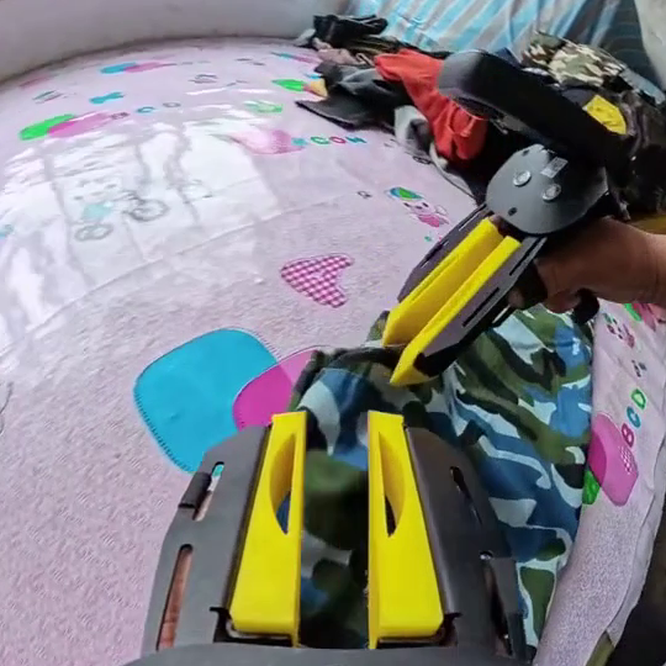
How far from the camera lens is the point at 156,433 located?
0.261 meters

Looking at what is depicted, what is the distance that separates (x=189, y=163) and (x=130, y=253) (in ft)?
0.803

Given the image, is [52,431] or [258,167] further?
[258,167]

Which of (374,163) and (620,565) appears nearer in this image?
(620,565)

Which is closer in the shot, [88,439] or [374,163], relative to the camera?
[88,439]

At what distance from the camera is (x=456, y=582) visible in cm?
5.8

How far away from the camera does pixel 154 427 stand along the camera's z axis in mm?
264

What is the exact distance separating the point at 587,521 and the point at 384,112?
100.6 cm

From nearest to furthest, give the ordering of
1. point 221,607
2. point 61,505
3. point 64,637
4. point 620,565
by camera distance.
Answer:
point 221,607 → point 64,637 → point 61,505 → point 620,565

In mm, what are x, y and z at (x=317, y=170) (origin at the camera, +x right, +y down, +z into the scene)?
(-26, -296, 612)

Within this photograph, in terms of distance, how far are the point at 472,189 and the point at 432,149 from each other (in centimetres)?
14.7

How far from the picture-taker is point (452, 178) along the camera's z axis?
2.569 feet

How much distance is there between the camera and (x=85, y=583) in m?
0.169

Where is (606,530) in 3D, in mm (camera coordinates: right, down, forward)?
(366, 231, 319)

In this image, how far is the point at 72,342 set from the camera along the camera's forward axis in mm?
291

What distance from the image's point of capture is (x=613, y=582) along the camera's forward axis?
27.3 centimetres

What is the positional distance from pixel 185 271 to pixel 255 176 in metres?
0.251

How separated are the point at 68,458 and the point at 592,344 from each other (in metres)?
0.743

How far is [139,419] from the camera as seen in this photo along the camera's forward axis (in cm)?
26.4

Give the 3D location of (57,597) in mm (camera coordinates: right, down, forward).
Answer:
(-209, 180, 154)

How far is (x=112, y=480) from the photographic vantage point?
8.89 inches

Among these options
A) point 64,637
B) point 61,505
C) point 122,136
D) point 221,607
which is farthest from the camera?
point 122,136

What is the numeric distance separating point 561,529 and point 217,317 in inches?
16.45
